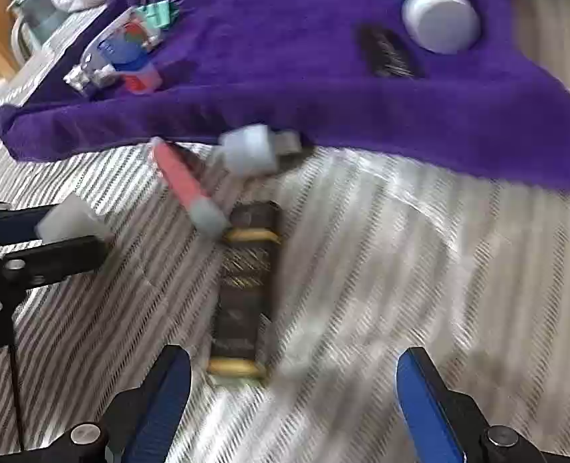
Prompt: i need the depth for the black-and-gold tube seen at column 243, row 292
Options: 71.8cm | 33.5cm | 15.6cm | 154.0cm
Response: 15.6cm

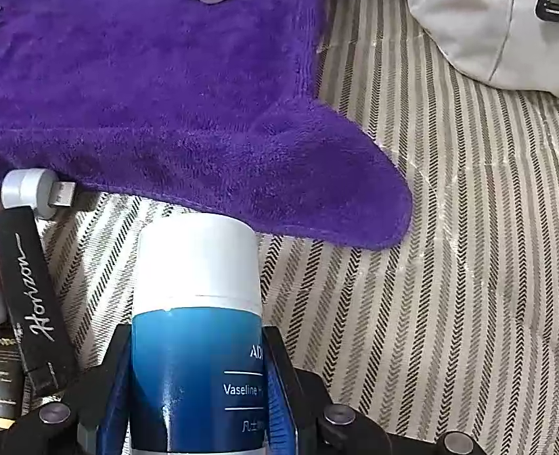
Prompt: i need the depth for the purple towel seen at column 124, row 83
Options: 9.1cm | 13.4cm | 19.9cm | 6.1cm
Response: 19.9cm

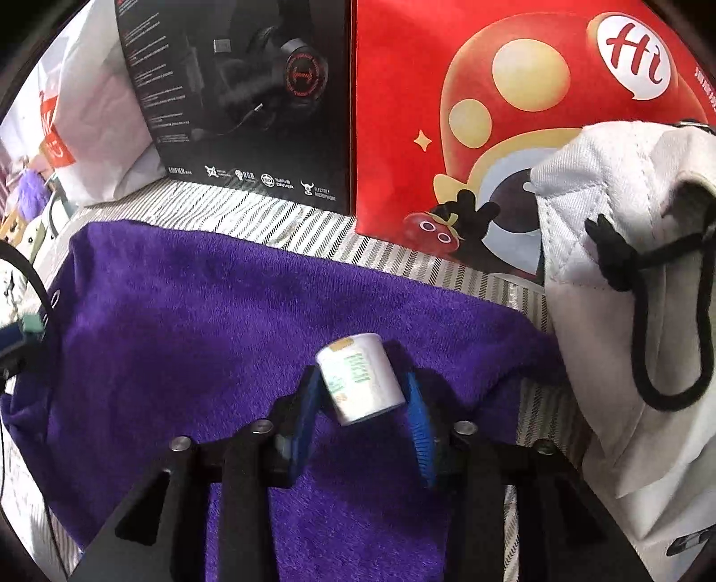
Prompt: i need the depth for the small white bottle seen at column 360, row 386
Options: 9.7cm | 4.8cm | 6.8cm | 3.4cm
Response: 9.7cm

